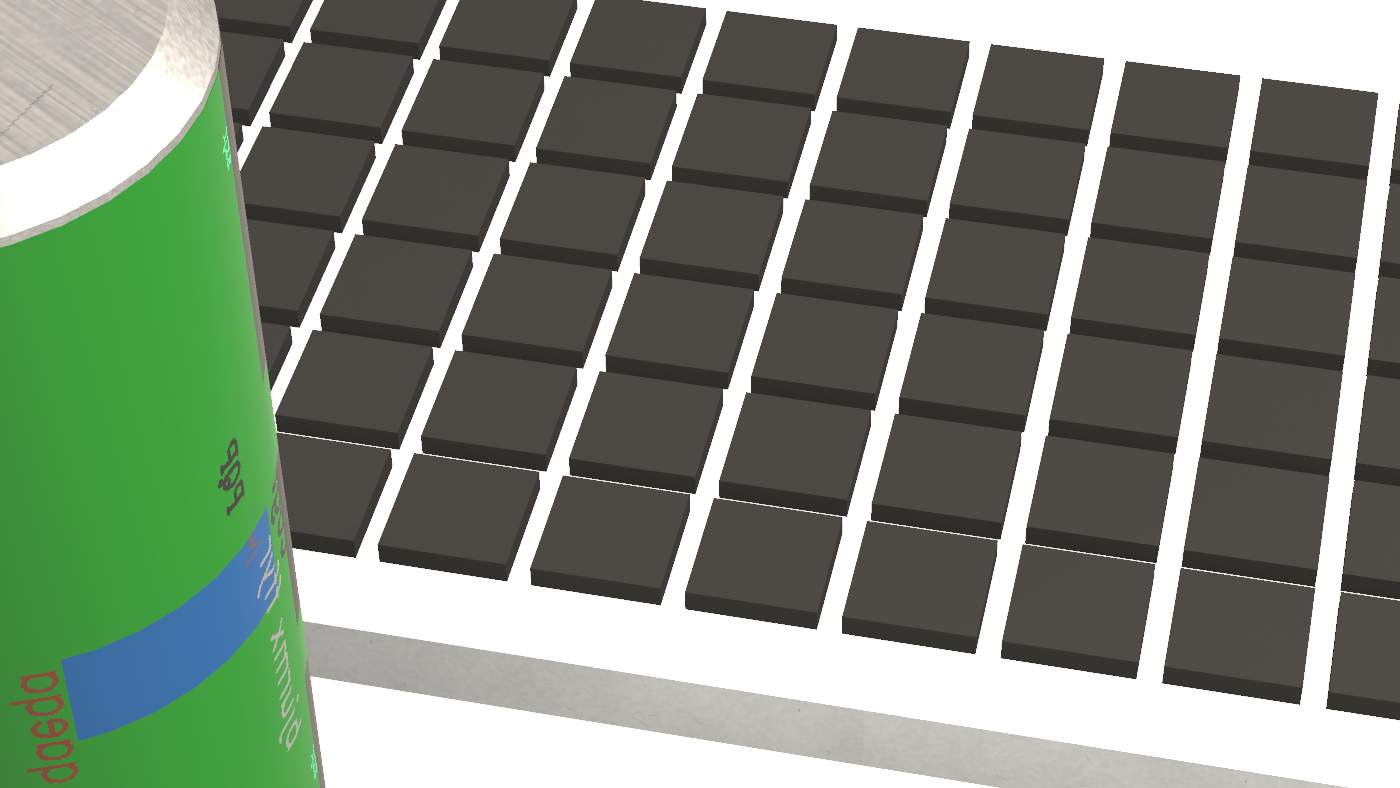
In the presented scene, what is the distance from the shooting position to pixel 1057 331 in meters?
0.444

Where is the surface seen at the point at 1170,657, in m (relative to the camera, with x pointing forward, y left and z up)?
(0.399, -0.055, -0.031)

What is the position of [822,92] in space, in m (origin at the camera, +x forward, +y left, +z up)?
(0.480, -0.017, 0.042)

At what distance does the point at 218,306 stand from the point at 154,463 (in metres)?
0.015

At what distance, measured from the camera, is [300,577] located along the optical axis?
41.4 centimetres

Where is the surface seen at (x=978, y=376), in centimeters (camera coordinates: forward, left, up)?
(43.4, -3.5, 0.2)

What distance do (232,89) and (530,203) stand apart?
0.049 meters

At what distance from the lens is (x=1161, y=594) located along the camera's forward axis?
1.346 ft

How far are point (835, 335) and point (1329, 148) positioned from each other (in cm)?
7.7

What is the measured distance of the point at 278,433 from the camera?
42.8 centimetres

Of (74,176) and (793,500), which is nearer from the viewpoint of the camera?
(74,176)

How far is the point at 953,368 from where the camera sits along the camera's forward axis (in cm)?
43.5

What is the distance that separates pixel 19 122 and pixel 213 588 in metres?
0.057

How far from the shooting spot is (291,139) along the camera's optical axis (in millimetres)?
469

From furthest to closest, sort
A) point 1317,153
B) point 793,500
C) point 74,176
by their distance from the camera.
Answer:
point 1317,153 > point 793,500 > point 74,176

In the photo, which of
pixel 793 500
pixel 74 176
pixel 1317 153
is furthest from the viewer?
pixel 1317 153

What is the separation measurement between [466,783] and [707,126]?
107 millimetres

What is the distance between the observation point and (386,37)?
48.5cm

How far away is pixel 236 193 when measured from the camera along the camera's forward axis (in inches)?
12.24

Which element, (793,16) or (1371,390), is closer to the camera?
(1371,390)

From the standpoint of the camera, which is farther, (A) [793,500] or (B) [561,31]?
(B) [561,31]

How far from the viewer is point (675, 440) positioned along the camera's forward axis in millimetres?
426

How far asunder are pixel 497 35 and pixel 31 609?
189 millimetres
